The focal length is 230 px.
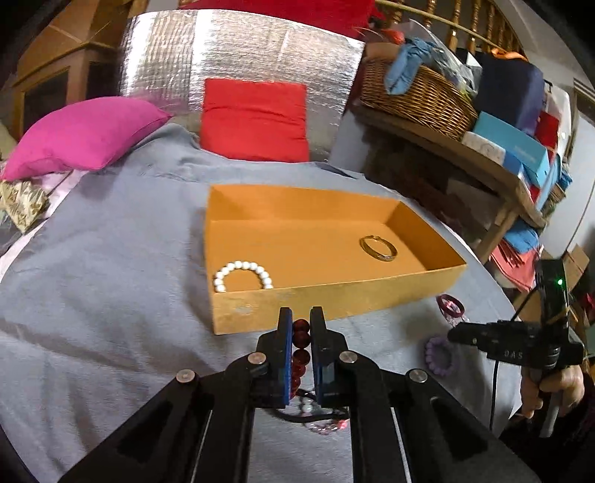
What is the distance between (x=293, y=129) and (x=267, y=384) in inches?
32.92

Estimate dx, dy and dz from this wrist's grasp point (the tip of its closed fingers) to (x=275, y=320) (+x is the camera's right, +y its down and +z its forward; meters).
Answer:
(-0.020, 0.026, 0.074)

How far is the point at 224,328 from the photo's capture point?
0.626 feet

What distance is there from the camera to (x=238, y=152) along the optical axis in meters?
0.66

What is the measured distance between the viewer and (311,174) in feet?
2.03

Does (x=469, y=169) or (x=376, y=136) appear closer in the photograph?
(x=469, y=169)

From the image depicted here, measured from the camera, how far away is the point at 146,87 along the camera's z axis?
0.55m

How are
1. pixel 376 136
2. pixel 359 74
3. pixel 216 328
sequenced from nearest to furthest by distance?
pixel 216 328
pixel 359 74
pixel 376 136

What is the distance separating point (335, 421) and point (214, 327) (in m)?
0.13

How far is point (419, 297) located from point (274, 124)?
0.72 m

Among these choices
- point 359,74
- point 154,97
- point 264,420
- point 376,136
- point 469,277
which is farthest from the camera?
point 376,136

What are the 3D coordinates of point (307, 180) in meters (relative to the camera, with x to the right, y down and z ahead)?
(0.026, -0.194, 0.567)

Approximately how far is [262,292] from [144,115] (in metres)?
0.53

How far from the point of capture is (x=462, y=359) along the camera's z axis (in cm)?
21.9

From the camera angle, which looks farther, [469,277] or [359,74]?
[359,74]

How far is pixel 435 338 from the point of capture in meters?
0.24

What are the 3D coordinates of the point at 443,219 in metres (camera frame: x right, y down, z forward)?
(0.618, -0.151, 0.819)

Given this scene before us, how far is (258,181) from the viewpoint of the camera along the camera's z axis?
0.49 meters

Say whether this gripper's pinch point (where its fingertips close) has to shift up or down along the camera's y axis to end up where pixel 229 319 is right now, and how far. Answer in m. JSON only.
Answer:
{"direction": "down", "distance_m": 0.020}

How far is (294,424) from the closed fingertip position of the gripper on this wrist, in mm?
103

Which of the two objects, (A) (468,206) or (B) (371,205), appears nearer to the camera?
(B) (371,205)

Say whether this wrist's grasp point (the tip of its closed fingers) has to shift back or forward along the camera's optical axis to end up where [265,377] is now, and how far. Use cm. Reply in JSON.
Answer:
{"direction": "back", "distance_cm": 5.7}

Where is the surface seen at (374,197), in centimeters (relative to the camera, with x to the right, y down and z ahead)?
(14.4, -10.7, 39.8)

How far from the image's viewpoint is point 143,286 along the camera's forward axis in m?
0.21

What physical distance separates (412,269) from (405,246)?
6.7 cm

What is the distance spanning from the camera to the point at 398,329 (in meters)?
0.24

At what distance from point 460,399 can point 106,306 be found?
41.1cm
